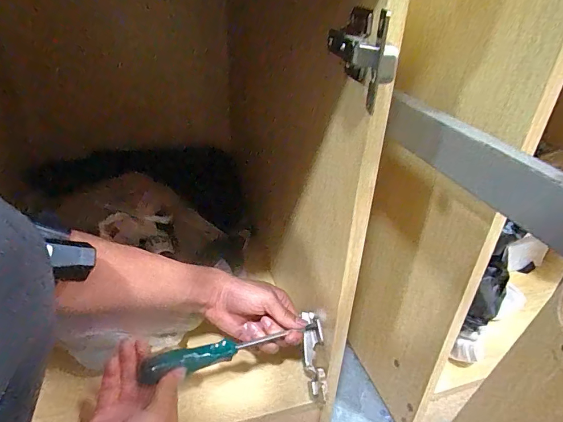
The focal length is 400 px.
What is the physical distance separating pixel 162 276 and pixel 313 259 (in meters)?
0.169

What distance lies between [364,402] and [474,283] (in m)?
0.293

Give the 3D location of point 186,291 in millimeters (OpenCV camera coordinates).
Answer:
(-106, 88, 444)

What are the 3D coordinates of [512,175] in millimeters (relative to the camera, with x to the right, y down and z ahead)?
(157, -24, 273)

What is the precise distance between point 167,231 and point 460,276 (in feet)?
1.229

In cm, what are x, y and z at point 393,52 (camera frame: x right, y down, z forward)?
(6.8, -9.6, 24.4)

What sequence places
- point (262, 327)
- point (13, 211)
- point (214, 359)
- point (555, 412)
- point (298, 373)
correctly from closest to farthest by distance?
1. point (555, 412)
2. point (13, 211)
3. point (214, 359)
4. point (262, 327)
5. point (298, 373)

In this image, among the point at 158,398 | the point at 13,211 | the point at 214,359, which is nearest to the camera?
the point at 13,211

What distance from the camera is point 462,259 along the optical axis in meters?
0.411

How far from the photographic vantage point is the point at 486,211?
369 millimetres

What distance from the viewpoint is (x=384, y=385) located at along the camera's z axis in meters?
0.591

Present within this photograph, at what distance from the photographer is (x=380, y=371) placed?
60.1 cm

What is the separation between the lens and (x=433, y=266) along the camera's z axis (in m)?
0.457

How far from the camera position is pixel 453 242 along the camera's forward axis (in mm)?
419

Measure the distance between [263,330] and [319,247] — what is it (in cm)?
11.8

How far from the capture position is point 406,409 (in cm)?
54.0

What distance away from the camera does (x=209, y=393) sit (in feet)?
1.601

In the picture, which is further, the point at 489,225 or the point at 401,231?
the point at 401,231

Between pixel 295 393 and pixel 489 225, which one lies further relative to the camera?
pixel 295 393

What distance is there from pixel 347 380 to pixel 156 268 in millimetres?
373

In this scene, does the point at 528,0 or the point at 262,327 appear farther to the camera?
the point at 262,327

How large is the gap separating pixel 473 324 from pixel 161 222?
0.441 meters

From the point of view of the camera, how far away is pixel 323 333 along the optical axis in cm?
48.1
